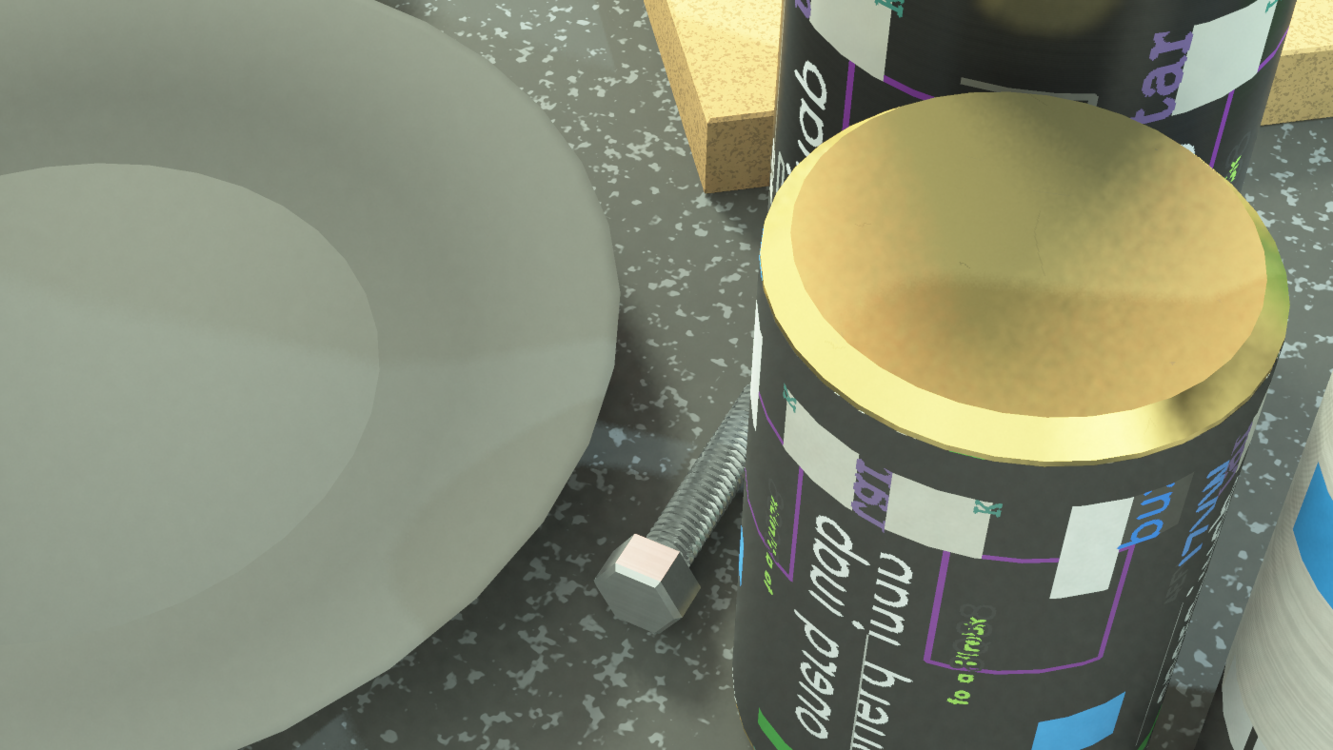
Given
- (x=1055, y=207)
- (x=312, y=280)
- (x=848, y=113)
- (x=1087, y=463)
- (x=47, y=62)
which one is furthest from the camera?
(x=47, y=62)

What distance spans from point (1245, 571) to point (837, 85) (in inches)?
4.89

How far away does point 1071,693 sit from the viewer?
1.002ft

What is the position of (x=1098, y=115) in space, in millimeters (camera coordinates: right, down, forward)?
(64, -39, 306)

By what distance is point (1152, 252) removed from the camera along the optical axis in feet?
0.94

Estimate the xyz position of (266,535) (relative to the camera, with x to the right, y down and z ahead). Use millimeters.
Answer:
(-75, 30, 384)

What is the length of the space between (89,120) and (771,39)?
0.15m

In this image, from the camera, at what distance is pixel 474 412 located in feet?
1.29

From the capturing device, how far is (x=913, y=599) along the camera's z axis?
0.954ft

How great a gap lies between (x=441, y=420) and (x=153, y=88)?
4.79 inches

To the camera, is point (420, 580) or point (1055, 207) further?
point (420, 580)

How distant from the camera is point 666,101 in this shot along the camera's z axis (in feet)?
1.57

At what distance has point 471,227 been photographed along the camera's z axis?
428 millimetres

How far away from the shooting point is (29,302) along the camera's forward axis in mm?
425

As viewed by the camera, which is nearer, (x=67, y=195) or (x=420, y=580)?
(x=420, y=580)

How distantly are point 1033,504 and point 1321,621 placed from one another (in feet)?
0.14

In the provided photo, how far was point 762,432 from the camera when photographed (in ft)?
0.99

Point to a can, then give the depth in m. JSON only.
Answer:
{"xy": [992, 426], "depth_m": 0.265}
